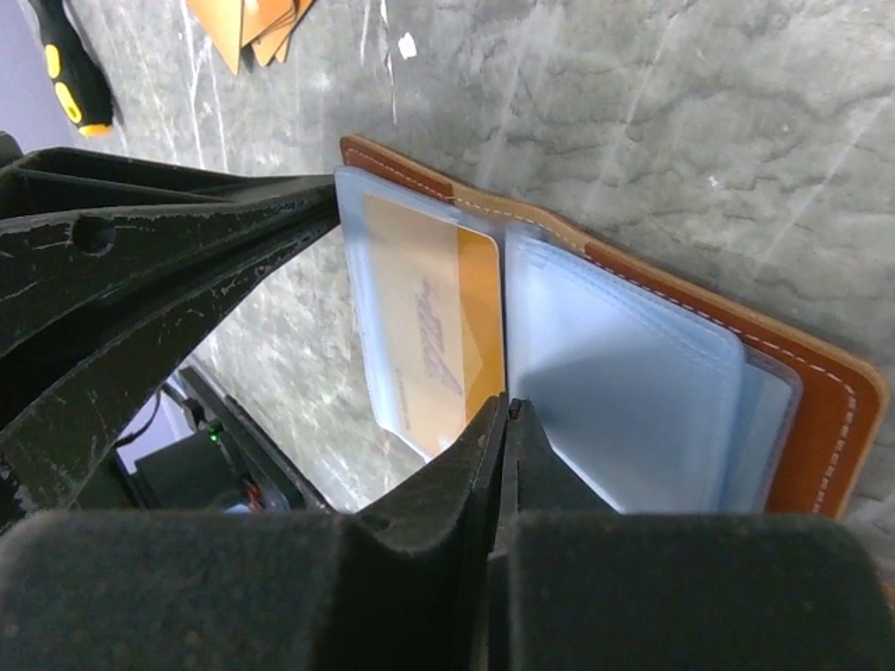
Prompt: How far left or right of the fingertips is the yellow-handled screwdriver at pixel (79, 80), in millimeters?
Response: Left by 261 millimeters

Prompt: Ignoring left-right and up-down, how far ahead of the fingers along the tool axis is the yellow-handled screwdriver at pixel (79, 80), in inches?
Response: 10.1 inches

